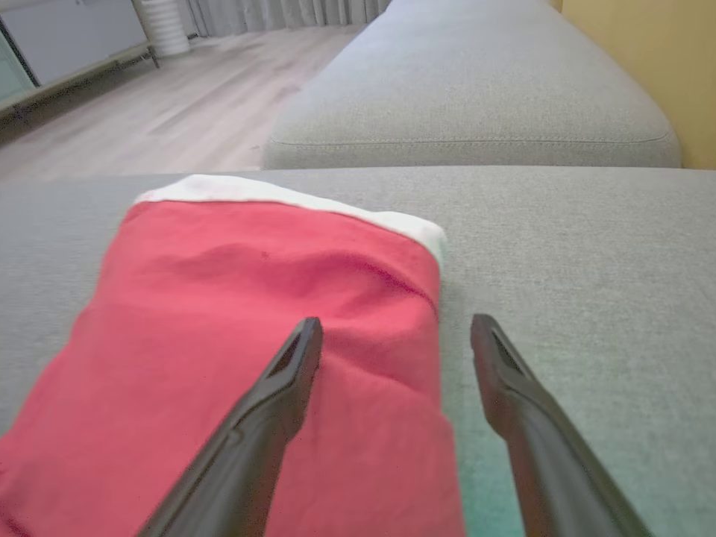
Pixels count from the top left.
Operator: So how far away from us is the spot at 320,60 in this picture?
Robot: 2.304 meters, roughly.
Operator: Compare the spot at 343,115 with the spot at 588,138: which one is closer to the camera?
Robot: The spot at 588,138 is closer.
Operator: Work out how far the spot at 700,399 is from the camera's viewpoint.
Robot: I'd say 0.126 meters.
Operator: What's nearer the camera in this picture, the spot at 219,395 or the spot at 57,77?
Robot: The spot at 219,395 is nearer.
Operator: Where along the depth axis is the spot at 629,138, counting from the camera?
Robot: About 0.408 meters.
Operator: I'd like to know the distance between the spot at 588,138 and the spot at 219,395.
Robot: About 0.473 meters.
